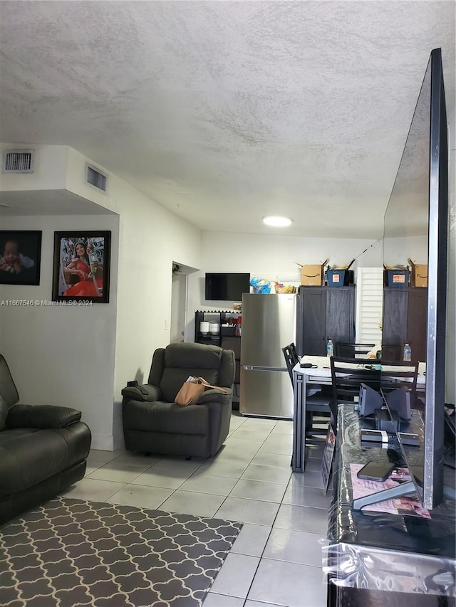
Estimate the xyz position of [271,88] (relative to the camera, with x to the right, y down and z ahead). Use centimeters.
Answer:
(23, -114, 232)

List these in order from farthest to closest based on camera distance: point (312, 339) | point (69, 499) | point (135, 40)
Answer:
1. point (312, 339)
2. point (69, 499)
3. point (135, 40)

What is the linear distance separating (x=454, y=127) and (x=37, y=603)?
9.67 feet

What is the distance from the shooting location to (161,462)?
3.97 metres

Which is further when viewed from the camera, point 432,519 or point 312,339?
point 312,339

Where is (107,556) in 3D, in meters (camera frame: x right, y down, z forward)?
(-0.65, 1.38, 2.38)

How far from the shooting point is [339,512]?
3.96 ft

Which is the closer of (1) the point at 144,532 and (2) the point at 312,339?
(1) the point at 144,532

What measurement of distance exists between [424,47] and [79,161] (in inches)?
104

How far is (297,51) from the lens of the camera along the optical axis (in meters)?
1.97

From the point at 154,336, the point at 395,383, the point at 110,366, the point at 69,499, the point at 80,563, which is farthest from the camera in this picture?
the point at 154,336

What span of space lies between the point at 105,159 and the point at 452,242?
9.41 feet

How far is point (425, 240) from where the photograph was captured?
39.8 inches

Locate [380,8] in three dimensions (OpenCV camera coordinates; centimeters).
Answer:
(57, -111, 165)

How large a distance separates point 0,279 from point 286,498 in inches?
136

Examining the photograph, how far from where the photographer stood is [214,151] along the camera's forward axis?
3.30 metres

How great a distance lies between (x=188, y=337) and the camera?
273 inches

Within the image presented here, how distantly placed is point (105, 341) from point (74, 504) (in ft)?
5.20

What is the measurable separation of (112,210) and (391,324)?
3.07 meters

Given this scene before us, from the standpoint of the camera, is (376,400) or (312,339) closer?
(376,400)

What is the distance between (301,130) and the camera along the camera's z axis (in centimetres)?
283

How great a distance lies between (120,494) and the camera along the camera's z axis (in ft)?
10.6

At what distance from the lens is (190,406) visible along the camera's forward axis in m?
4.02
